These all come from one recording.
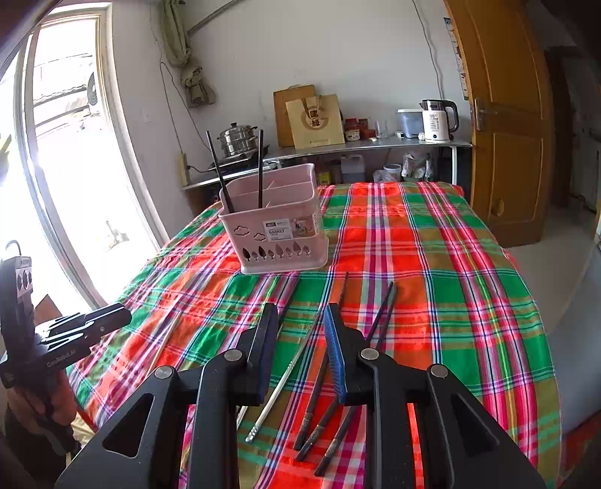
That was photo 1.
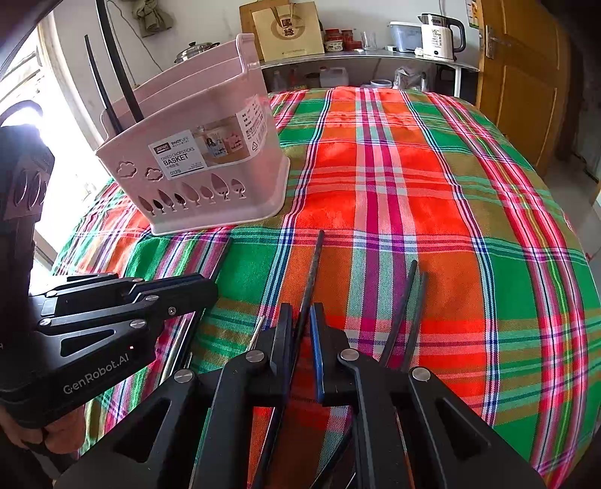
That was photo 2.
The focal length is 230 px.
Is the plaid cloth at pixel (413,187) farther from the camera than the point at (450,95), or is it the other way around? the point at (450,95)
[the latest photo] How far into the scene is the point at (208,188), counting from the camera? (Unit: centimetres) approximately 16.3 cm
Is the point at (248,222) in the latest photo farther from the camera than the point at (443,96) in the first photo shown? no
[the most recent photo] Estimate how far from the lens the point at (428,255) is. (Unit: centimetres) approximately 13.1 cm
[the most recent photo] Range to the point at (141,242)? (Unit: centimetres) approximately 19.8 cm
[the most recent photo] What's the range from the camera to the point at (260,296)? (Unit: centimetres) approximately 14.1 cm
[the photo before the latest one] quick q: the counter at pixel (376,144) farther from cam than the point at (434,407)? yes
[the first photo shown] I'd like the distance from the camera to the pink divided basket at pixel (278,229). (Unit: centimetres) approximately 32.9 cm
